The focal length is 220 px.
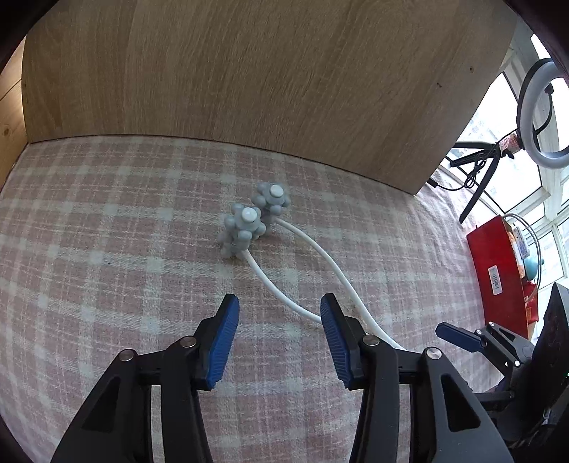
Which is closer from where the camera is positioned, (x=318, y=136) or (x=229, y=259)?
(x=229, y=259)

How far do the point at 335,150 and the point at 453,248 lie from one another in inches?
9.89

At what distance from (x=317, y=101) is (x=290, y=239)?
129 mm

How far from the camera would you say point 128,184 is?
0.469ft

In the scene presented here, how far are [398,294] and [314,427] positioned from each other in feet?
0.471

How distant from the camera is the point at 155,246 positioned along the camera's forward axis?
13.3 centimetres

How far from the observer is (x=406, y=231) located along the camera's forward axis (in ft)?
0.769

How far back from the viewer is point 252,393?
0.115 meters

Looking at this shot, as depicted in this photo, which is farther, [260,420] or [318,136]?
[318,136]

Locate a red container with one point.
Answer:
(498, 271)

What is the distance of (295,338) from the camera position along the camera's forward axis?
0.140 meters

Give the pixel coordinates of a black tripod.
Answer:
[489, 179]

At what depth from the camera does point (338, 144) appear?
0.680 feet

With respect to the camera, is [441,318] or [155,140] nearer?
[155,140]

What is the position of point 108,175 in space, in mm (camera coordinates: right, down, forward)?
(-150, -57, 139)

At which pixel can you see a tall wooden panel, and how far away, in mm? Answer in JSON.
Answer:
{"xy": [270, 78], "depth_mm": 146}

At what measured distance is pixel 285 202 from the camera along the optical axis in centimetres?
13.5

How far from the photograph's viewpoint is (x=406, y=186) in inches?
10.29

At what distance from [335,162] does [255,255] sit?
0.143 metres

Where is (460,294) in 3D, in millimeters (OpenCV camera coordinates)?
(264, 77, 234)
